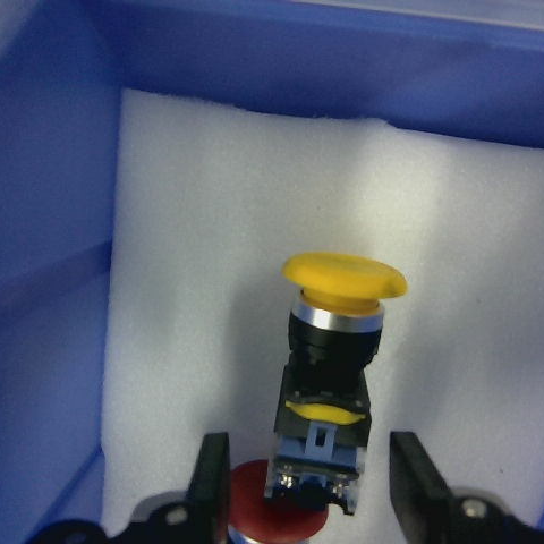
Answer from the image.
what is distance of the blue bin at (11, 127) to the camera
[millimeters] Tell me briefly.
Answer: The blue bin sits about 124 mm away.
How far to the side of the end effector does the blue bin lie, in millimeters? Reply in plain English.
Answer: 72 mm to the left to line up with the blue bin.
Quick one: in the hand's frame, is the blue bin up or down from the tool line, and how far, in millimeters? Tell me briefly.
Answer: Should be 95 mm up.
